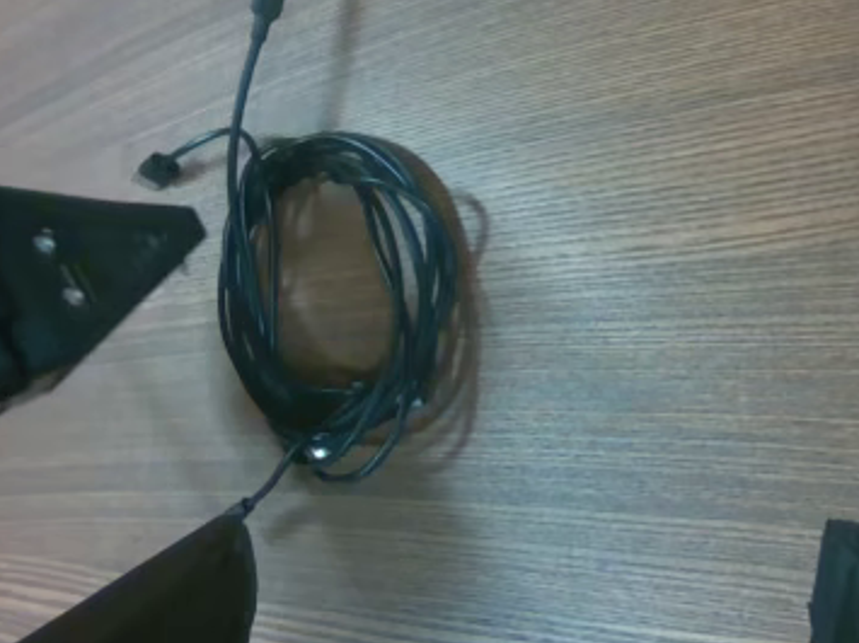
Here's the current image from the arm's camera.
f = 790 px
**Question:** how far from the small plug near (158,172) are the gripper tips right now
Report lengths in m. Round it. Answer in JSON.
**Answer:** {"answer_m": 0.36}

